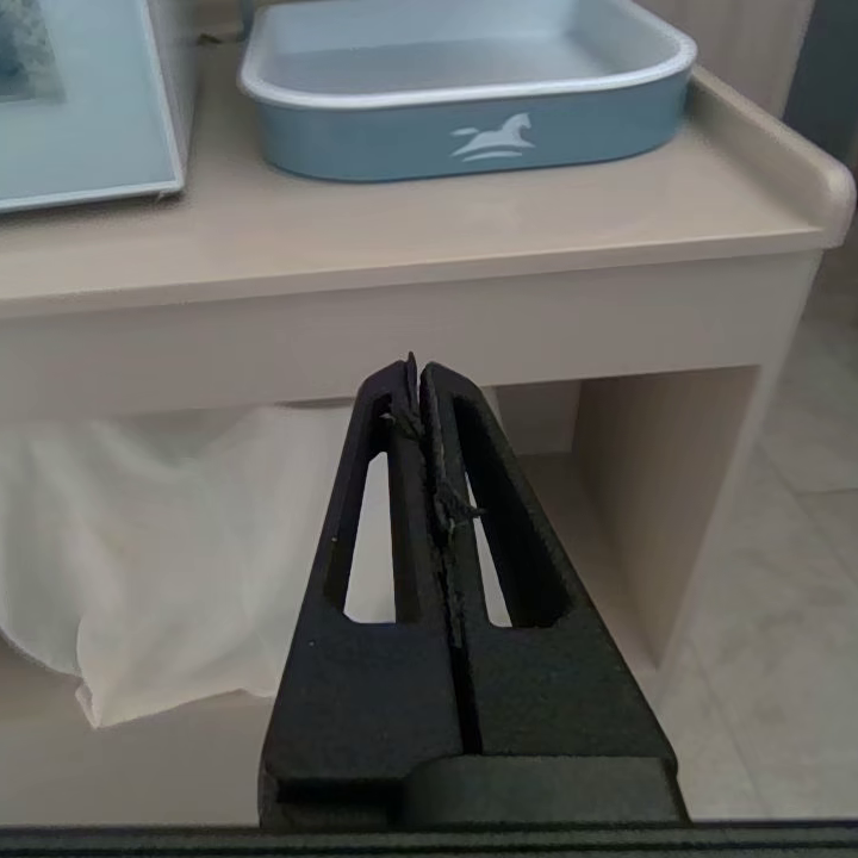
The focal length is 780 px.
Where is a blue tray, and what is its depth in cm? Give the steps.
Location: (470, 114)
Opposite edges: (243, 91), (688, 91)
Size in the image = 688 - 243 = 445 px
Physical size: about 31.9 cm
Distance from the camera = focal length * physical size / size in the image = 780 * 31.9 / 445 = 55.9 cm
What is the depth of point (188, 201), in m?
0.548
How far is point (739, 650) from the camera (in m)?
1.255
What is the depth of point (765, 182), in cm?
50.8
